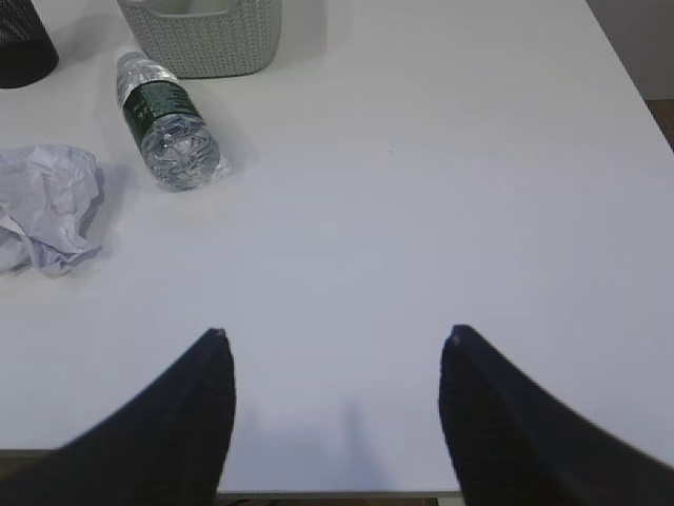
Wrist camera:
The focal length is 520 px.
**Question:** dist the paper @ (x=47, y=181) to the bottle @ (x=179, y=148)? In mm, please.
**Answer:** The distance is about 97 mm.

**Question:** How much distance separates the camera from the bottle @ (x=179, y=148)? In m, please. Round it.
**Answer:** It's roughly 0.41 m from the lens.

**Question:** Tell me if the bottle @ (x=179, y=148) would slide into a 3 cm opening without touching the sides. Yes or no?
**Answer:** No

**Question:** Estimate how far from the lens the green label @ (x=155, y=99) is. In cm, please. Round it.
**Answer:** 43 cm, roughly.

